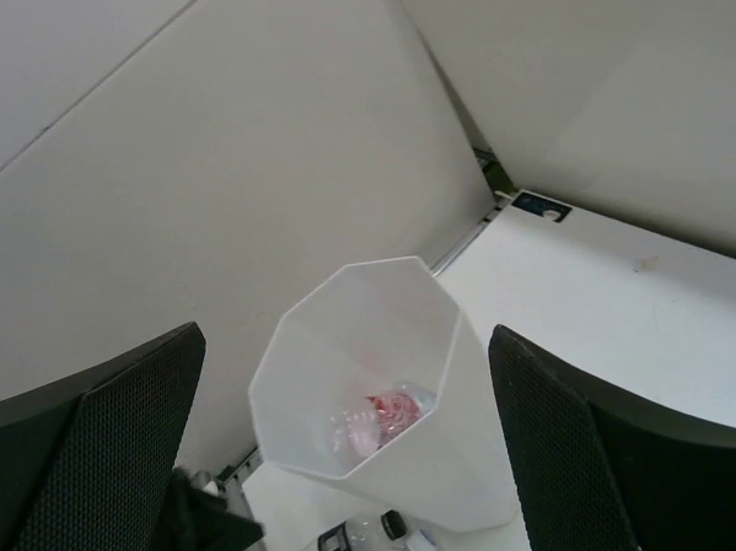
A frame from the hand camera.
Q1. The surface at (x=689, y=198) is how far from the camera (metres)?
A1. 0.565 m.

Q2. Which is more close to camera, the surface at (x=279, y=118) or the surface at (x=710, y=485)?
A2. The surface at (x=710, y=485).

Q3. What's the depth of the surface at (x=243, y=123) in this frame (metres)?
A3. 0.624 m.

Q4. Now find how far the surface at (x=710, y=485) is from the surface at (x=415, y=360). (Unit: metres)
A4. 0.519 m.

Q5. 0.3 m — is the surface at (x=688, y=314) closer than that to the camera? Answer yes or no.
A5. No.

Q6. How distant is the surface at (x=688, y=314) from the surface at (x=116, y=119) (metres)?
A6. 0.707 m.

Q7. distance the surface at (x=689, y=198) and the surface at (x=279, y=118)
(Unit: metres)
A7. 0.519 m.

